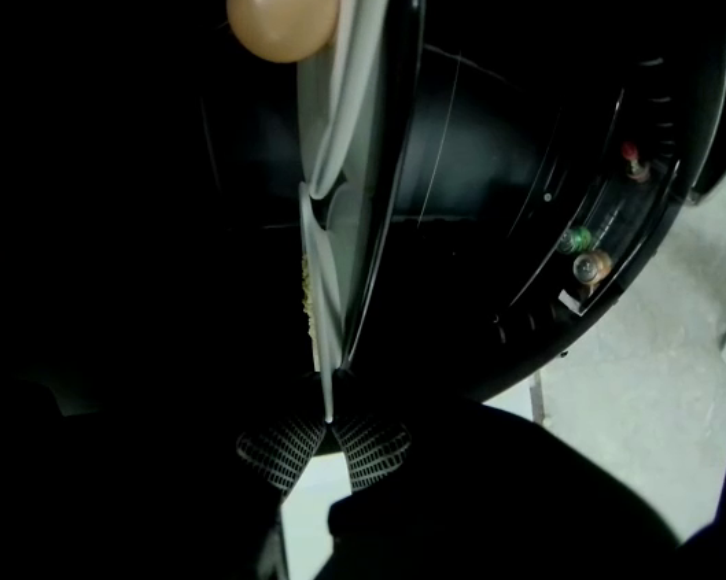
**Question:** i need the depth for point <327, 401>
Tell me briefly.
**Answer:** Point <327, 401> lies at roughly 10.3 centimeters from the camera.

**Question:** Which is further off, point <417, 185> or point <369, 444>? Tell me briefly.
**Answer:** Given point <417, 185> and point <369, 444>, the farther one from the lens is point <417, 185>.

**Question:** is point <452, 158> closer than 14 centimeters to the camera
**Answer:** no

**Question:** Length of the straight line joining point <452, 158> and point <369, 444>? Tell me briefly.
**Answer:** The direct distance between point <452, 158> and point <369, 444> works out to 39.5 centimeters.

